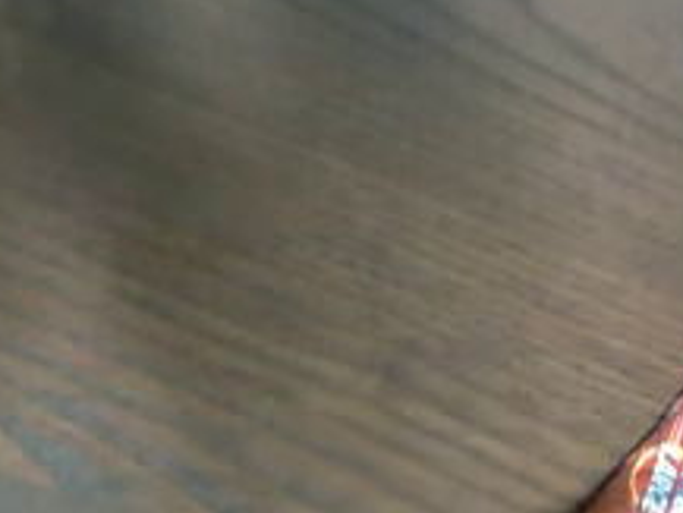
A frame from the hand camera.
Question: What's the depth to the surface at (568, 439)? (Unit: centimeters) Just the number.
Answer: 37.8

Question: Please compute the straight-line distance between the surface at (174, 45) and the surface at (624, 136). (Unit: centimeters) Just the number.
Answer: 18.2

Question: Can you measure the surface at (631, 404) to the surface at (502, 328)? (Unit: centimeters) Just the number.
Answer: 5.6

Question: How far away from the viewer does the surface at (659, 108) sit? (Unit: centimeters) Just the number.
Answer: 42.1

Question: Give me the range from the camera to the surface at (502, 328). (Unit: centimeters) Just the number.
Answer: 38.0

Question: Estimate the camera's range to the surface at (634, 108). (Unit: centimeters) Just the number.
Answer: 41.8

